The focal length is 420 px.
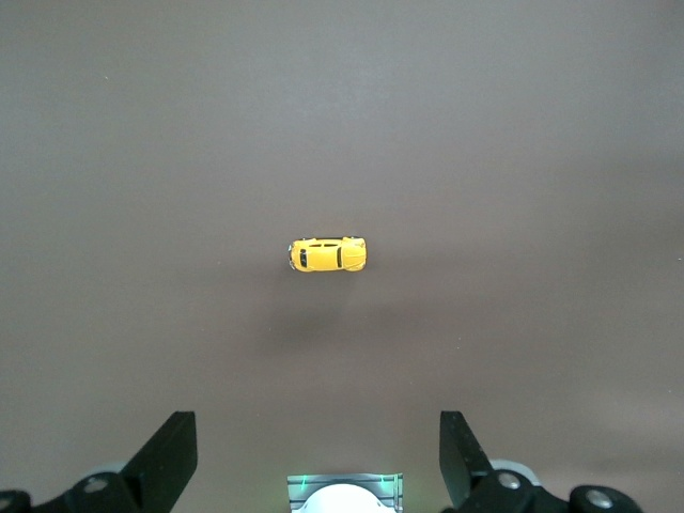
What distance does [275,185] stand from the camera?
582 millimetres

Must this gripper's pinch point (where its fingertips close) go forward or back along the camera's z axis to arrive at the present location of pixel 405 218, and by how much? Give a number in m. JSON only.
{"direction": "forward", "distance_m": 0.427}

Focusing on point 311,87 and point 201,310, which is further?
point 201,310

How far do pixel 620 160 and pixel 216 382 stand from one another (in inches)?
26.73

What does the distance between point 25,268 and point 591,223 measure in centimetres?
83.4

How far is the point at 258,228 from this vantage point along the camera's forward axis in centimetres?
59.6

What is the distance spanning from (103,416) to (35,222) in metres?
0.323

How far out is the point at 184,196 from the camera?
0.585 meters

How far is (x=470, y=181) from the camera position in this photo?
0.578 meters

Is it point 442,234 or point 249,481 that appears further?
point 249,481

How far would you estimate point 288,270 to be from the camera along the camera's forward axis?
0.611 m

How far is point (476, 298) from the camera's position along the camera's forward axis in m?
0.619

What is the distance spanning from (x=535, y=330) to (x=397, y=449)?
0.295 metres

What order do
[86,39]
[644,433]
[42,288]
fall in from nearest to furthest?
[86,39], [42,288], [644,433]

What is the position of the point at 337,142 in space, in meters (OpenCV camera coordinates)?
(-0.011, -0.162, 0.567)

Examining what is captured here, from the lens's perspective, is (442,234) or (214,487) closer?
(442,234)

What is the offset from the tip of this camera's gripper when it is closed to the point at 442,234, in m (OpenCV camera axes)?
(0.151, -0.101, 0.432)

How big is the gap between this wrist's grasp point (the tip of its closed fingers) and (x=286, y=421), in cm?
55.1

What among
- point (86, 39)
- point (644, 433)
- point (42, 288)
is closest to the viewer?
point (86, 39)

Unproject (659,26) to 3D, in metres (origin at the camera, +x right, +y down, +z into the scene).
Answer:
(0.404, -0.302, 0.530)

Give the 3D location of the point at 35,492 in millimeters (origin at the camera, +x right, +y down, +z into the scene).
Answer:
(-530, 395, 705)

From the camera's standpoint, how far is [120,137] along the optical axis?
0.567 m

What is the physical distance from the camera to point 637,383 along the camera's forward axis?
652mm

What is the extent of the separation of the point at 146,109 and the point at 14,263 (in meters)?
0.310

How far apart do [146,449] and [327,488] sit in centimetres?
64.6

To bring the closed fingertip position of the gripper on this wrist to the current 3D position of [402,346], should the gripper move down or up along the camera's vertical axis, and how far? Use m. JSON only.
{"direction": "down", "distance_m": 0.070}

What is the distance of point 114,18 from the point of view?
0.531 meters
